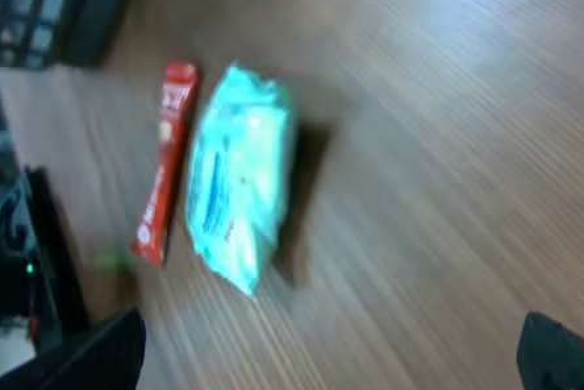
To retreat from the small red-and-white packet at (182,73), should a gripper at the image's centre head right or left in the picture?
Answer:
right
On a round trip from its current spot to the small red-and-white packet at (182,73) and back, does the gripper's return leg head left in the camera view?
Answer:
no
